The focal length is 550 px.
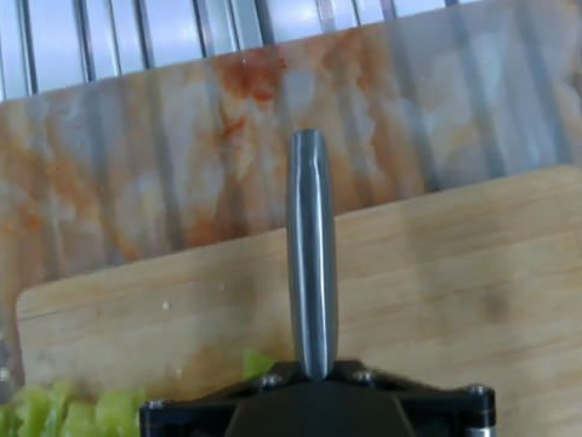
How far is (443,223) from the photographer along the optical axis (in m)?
0.31

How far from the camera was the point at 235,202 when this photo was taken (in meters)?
0.35

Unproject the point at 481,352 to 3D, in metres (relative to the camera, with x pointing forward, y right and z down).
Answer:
(0.295, 0.105, 0.074)

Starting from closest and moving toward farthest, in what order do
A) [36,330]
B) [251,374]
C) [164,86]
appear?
[251,374] → [36,330] → [164,86]

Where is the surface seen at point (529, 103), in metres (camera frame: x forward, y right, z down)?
(0.334, 0.148, -0.071)

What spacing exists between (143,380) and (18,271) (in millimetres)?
113

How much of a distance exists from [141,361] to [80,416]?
4.1cm

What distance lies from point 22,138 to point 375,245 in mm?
242

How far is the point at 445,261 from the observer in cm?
30.7

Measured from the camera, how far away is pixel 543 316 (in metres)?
0.29

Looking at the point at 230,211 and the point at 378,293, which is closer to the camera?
the point at 378,293

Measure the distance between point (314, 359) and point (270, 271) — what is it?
17.0 centimetres

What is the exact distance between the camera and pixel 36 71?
1.254 feet

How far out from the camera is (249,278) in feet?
1.05

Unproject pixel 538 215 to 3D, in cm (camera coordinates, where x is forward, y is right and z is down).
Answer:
(30.5, 14.1, -0.2)

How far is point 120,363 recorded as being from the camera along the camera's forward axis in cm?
31.9

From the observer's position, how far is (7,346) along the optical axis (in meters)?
0.35

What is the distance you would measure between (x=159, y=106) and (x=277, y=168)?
0.292ft

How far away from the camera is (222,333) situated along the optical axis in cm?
31.5

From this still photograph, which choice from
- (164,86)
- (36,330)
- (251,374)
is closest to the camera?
(251,374)

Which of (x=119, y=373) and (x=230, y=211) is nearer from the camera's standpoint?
(x=119, y=373)

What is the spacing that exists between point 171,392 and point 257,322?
6.2 centimetres

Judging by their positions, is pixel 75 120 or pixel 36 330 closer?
pixel 36 330
